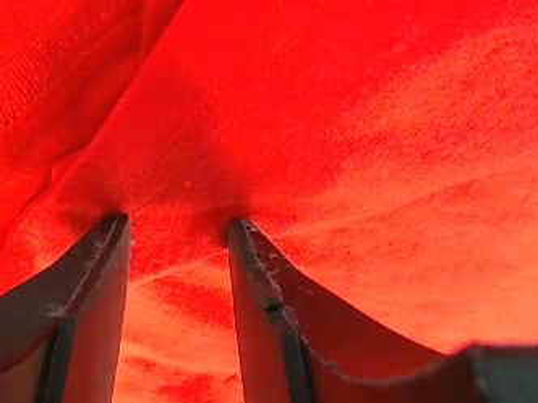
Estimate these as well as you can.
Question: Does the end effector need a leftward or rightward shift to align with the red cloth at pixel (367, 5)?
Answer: Right, no doubt.

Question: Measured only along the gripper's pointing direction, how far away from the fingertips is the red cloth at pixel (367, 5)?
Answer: Around 1.7 cm to go.

